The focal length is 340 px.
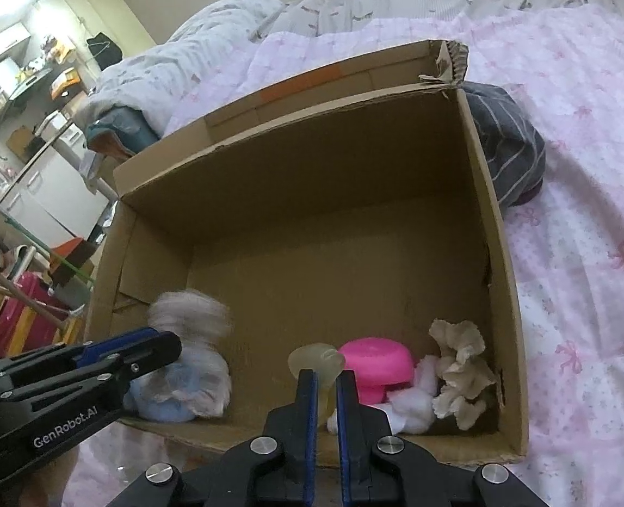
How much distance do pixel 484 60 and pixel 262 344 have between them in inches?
20.15

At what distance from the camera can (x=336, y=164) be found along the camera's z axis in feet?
0.742

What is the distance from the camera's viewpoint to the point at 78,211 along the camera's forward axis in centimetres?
220.4

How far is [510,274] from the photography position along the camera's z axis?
4.31 inches

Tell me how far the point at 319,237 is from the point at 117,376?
19.1 centimetres

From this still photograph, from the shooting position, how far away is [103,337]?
0.226m

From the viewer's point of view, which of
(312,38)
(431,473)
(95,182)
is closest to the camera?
(431,473)

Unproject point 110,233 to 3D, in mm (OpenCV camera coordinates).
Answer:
(-172, -22, 251)

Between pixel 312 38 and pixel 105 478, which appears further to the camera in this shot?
pixel 312 38

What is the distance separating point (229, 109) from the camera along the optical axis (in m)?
0.382

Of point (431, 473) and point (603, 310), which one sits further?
point (603, 310)

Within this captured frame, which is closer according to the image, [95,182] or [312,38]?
[312,38]

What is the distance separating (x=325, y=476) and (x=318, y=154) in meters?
0.207

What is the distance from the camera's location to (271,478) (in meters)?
0.065

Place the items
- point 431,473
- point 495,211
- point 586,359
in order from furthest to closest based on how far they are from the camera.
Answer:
1. point 586,359
2. point 495,211
3. point 431,473

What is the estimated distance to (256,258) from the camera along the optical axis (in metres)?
0.299

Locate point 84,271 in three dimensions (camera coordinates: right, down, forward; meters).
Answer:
(-1.239, 0.055, 1.519)

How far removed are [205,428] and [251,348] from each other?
0.086 m

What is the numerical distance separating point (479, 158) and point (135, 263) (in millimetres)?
275

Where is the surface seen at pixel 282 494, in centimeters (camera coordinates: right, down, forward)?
(-0.7, 5.3, 6.0)

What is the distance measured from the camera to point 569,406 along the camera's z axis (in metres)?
0.140

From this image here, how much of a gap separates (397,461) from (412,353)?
14.7 cm

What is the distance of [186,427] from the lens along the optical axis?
17.3 cm
